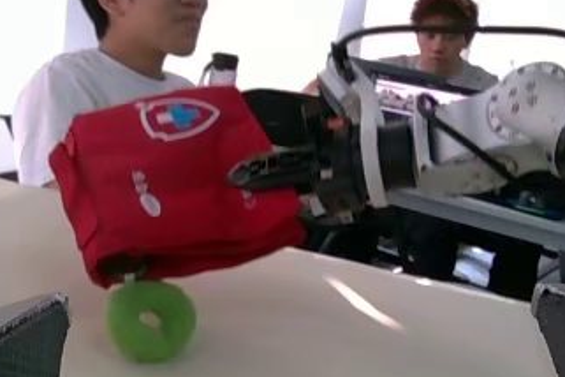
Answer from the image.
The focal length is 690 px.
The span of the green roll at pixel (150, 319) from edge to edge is 57mm.
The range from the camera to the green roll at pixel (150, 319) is 451mm.
